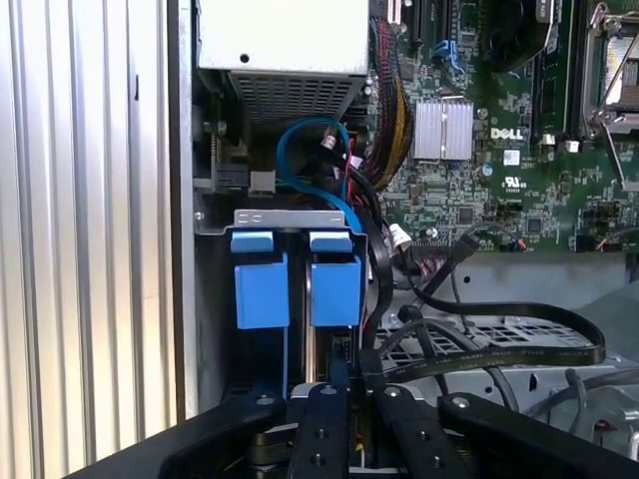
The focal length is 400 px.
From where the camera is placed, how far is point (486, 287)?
1.073 ft

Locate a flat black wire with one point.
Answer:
(499, 351)

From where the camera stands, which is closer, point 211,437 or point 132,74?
point 211,437

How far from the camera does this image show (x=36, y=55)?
0.931ft

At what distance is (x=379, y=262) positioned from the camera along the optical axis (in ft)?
0.640

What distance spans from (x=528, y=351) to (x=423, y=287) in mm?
131

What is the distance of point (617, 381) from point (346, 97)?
0.200m

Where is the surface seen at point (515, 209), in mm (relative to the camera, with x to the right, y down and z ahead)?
(150, -27, 302)

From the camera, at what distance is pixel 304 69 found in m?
0.143

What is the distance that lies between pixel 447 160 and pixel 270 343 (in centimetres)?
19.3

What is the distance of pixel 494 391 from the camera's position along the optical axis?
0.236 m

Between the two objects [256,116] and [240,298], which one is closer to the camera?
[240,298]

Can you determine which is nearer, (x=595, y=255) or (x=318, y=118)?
(x=318, y=118)

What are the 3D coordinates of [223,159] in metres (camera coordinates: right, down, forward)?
(-0.044, -0.038, 0.177)

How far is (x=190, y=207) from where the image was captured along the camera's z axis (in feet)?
0.464

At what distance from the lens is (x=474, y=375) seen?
236mm

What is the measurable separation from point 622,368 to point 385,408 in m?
0.220

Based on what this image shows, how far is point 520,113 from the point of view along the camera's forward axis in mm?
301
